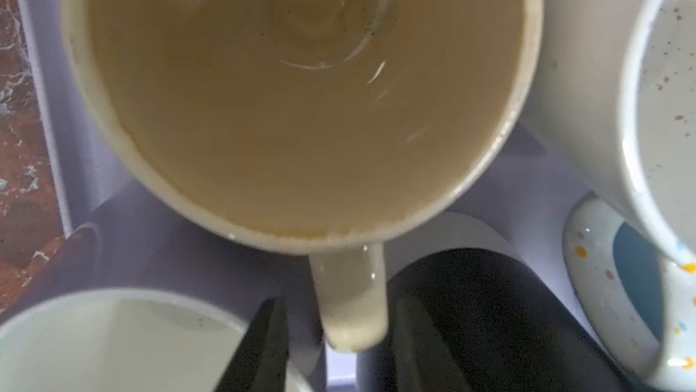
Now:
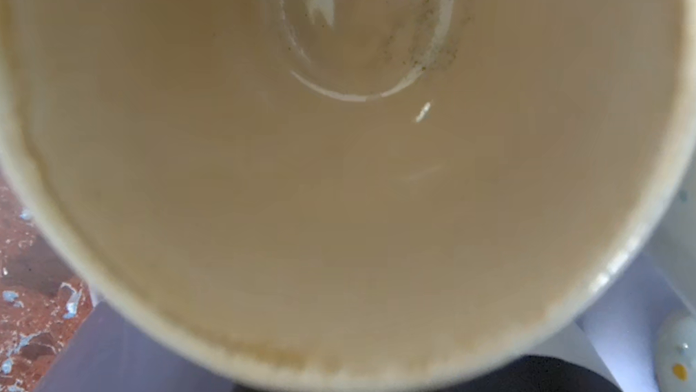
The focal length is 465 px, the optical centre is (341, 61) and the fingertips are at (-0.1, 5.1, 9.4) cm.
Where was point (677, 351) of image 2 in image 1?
[579, 235]
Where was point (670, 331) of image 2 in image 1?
[574, 220]
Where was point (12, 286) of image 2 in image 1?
out of view
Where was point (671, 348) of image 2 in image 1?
[574, 234]
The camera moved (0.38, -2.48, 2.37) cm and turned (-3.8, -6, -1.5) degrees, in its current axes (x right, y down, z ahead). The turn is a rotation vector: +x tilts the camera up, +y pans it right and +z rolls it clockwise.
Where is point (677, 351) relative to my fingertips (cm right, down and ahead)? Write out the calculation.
Match in image 1: (579, 235)
Lens distortion: small
With the camera's turn undone = (579, 235) rotated by (3.8, 6, 1.5) degrees = (633, 217)
Shift in y = 217 - 351 = -134 px
Pixels from centre = 217 - 61 = 156 px
Depth = (focal length · move down - pixels from centre · move ahead) / shift = (465 · (-2.48) - 156 · 2.37) / (-134) = (-1153.2 - 369.72) / (-134) = -1522.92 / (-134) = 11.4 cm
Right of the camera ≈ 8.3 cm
Down from the camera ≈ 6.7 cm
From the fingertips = (right, down, depth) - fingertips = (8.3, 6.7, 11.4) - (-0.1, 5.1, 9.4) = (8.4, 1.6, 2.0) cm
Between the fingers? no
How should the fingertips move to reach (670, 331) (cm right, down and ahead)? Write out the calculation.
Match in image 1: (574, 220)
Lens distortion: small
With the camera's turn undone = (574, 220) rotated by (3.8, 6, 1.5) degrees = (629, 201)
Shift in y = 201 - 331 = -130 px
Pixels from centre = 201 - 61 = 140 px
Depth = (focal length · move down - pixels from centre · move ahead) / shift = (465 · (-2.48) - 140 · 2.37) / (-130) = (-1153.2 - 331.8) / (-130) = -1485 / (-130) = 11.4 cm
Right of the camera ≈ 8.1 cm
Down from the camera ≈ 6.2 cm
From the fingertips = (right, down, depth) - fingertips = (8.1, 6.2, 11.4) - (-0.1, 5.1, 9.4) = (8.2, 1.1, 2.0) cm
Between the fingers? no
